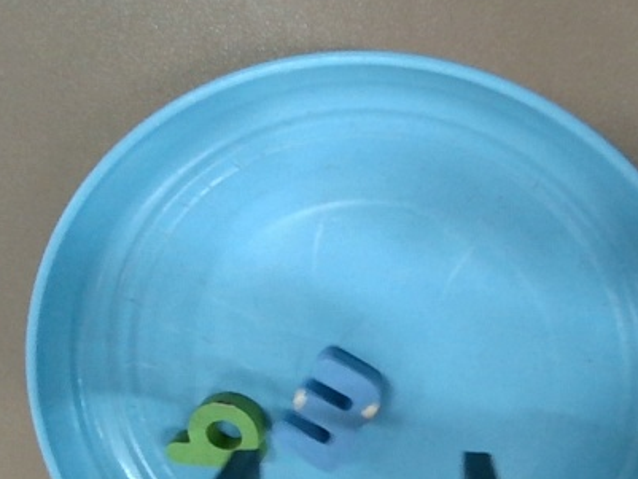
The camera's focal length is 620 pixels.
Tell me the distance between the surface at (307, 272) and the blue plate located at (521, 282). Measure in inches. Number only. 2.6
does the surface at (479, 352) exceed 4 inches in distance from the camera
True or false? True.
For the surface at (0, 188) and the blue plate located at (521, 282), which is farther from the camera? surface at (0, 188)
How far from the surface at (508, 225) is the surface at (295, 94)? Measure in inches. Number only. 2.8
Okay, the surface at (307, 272) versus the surface at (326, 80): which one's closer to the camera? surface at (326, 80)
is the surface at (508, 225) closer than 15 inches to the camera
True or false? True.
What's the camera depth reading for the surface at (295, 269)? Measure in inches. Number only. 7.6
Less than 3 inches between the lens and the surface at (295, 94)? True or false? False.
